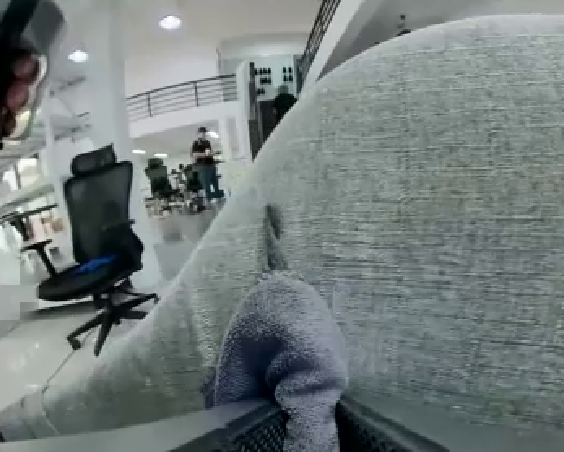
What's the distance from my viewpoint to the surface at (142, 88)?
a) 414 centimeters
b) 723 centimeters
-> b
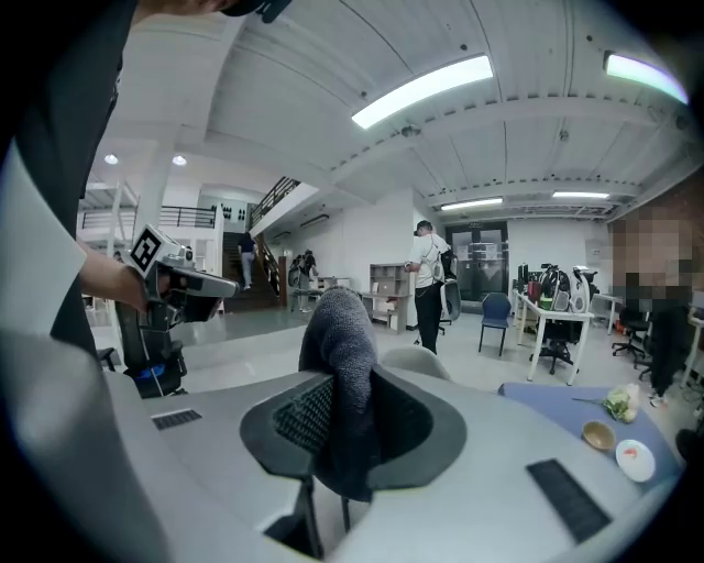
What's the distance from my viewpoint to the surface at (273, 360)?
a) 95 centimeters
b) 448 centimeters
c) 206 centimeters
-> c
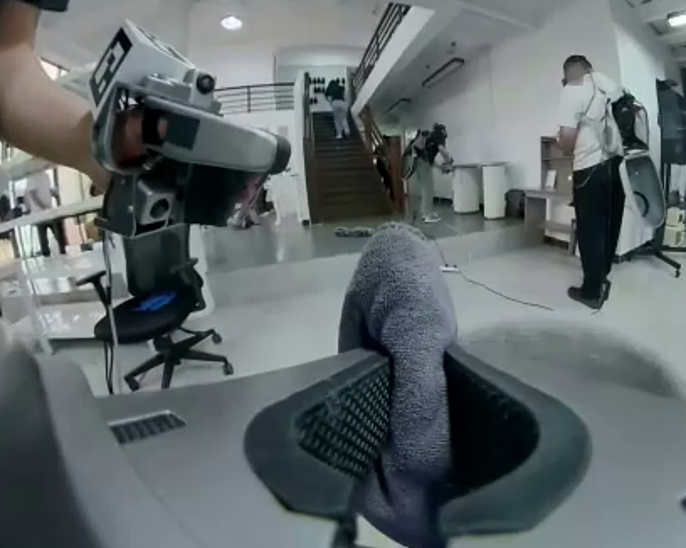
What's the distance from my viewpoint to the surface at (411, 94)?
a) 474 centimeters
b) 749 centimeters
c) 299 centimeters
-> a
